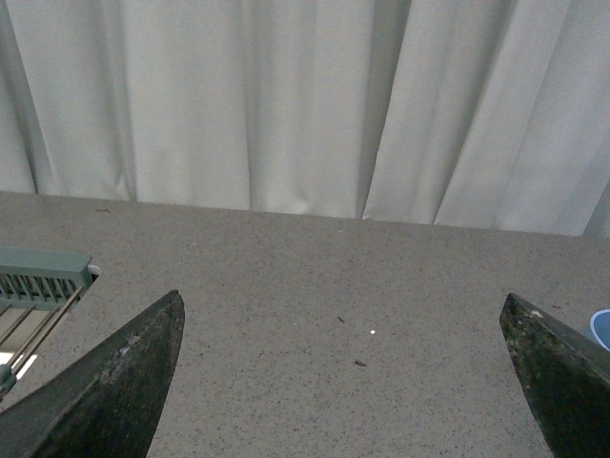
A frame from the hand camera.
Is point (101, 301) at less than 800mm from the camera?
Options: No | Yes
Yes
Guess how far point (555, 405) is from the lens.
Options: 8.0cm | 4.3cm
8.0cm
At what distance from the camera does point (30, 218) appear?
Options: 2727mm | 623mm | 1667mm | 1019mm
623mm
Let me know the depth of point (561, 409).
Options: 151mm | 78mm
78mm
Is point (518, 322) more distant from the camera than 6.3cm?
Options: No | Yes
Yes
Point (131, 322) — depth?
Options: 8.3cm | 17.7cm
8.3cm
